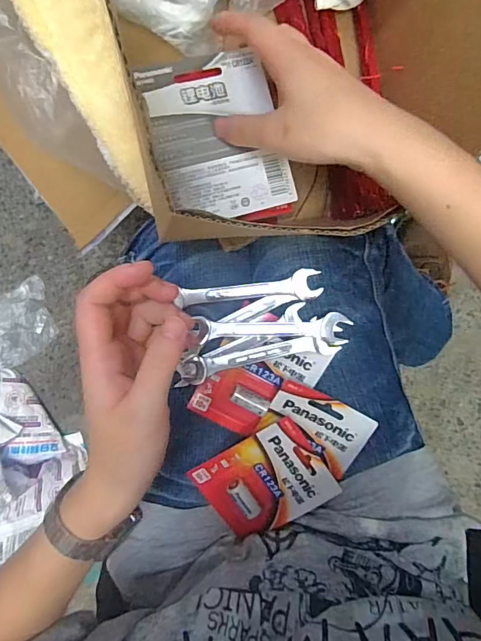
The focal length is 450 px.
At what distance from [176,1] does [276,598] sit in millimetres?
440

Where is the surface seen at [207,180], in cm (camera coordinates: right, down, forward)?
(-2.3, -9.5, 30.5)

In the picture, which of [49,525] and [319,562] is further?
[319,562]

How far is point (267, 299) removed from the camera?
1.289 ft

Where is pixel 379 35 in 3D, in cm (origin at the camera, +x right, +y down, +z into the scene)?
(10.6, -21.9, 34.8)

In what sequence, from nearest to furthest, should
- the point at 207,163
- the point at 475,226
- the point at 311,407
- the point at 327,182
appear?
the point at 475,226
the point at 207,163
the point at 327,182
the point at 311,407

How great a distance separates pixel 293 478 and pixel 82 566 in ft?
0.621

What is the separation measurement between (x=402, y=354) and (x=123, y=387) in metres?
0.470

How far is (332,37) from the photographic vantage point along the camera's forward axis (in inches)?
14.16

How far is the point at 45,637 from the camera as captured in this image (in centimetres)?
30.0

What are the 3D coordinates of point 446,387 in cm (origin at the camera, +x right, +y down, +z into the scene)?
(37.7, 12.3, 84.0)

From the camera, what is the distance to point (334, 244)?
0.395 metres

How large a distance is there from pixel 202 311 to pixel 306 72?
20.8 cm

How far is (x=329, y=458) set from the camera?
1.361 ft

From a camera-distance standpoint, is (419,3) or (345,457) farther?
(345,457)

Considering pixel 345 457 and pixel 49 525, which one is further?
pixel 345 457

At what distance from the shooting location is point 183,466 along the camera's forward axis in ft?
1.358

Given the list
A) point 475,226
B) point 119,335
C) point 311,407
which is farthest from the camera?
point 311,407

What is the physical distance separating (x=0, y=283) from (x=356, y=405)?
69.2 cm

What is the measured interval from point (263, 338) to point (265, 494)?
14.5 cm

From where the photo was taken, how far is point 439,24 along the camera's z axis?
299mm

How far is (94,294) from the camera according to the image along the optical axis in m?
0.235

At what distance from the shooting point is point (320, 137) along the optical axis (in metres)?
0.249
